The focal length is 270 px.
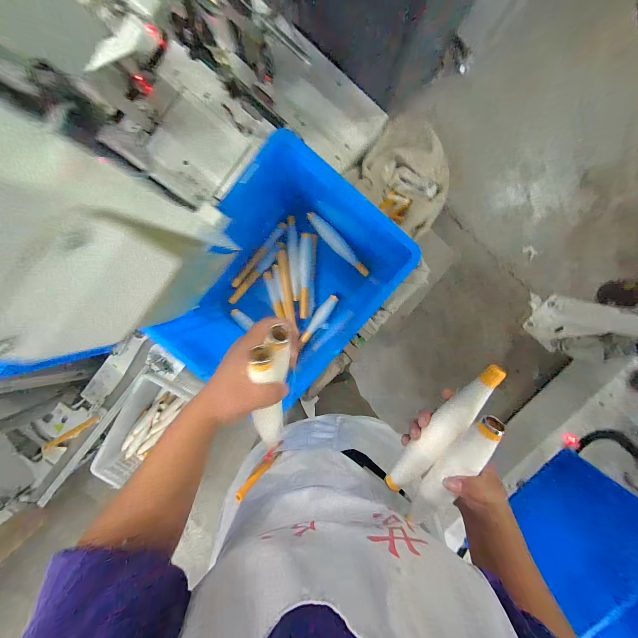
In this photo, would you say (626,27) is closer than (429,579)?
No

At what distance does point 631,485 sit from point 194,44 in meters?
2.077

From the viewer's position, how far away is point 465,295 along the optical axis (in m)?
1.254

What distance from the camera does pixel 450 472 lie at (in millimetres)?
304

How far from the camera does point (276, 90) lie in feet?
2.947

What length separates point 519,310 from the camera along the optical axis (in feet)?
4.107

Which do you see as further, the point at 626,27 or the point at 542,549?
the point at 626,27

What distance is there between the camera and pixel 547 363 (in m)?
1.221

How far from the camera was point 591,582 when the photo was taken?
677 mm

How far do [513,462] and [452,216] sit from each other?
3.678 feet

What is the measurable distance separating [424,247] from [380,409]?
780 mm

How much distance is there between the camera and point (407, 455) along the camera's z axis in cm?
33.7

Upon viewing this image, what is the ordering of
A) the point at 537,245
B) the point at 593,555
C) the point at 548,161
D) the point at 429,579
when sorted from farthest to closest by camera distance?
the point at 537,245 > the point at 548,161 > the point at 593,555 > the point at 429,579

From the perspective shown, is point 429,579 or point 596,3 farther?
point 596,3

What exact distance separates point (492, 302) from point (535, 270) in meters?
0.227

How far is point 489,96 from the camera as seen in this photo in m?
1.077

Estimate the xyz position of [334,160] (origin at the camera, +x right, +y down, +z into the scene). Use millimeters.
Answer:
(59, -582, 991)

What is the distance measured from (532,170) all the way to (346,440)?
1.309 m

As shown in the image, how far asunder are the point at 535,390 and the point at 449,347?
17.05 inches

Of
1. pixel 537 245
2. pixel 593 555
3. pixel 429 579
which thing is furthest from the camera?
pixel 537 245

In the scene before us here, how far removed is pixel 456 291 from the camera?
1.248 metres

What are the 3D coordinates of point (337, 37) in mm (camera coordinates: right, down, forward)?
(66, -1037, 992)

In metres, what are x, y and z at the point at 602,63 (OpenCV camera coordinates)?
(1.261, -1.140, 1.200)
